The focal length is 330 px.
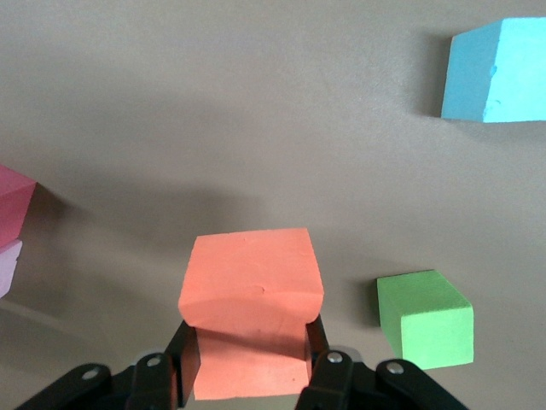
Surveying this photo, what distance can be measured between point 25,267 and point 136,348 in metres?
0.13

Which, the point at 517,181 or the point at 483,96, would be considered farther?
the point at 517,181

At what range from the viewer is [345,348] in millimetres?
341

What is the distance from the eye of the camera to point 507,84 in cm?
20.7

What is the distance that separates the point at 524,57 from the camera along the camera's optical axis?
0.664ft

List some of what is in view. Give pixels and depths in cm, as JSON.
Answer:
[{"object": "orange block", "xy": [252, 307], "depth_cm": 13.7}]

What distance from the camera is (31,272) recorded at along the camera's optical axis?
1.005 ft

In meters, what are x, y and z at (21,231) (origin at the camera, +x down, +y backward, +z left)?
(0.023, -0.293, 0.227)

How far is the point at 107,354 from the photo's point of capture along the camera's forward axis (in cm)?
33.8

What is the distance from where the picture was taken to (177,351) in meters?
0.12

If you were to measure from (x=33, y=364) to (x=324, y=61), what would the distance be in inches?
16.07

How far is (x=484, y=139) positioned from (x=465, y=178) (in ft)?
0.11

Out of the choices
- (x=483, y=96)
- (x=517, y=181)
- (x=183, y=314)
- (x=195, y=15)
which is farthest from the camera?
(x=517, y=181)

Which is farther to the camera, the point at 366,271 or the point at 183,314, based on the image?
the point at 366,271

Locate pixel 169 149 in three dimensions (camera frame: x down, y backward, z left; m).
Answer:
(-0.047, -0.273, 0.087)

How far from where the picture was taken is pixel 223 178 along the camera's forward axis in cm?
28.2

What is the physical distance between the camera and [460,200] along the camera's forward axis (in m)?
0.29
